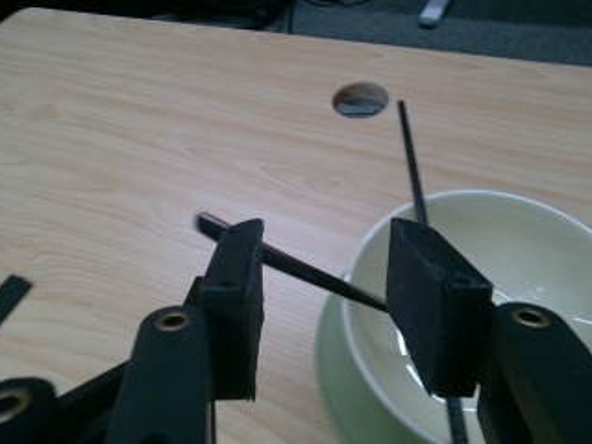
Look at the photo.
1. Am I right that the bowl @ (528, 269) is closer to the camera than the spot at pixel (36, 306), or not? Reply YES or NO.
YES
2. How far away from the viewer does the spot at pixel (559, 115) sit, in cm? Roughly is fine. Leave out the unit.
31
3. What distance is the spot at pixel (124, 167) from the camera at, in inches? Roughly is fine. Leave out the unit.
14
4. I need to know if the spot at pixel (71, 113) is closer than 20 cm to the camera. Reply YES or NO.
NO
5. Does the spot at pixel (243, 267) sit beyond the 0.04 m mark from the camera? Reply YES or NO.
YES
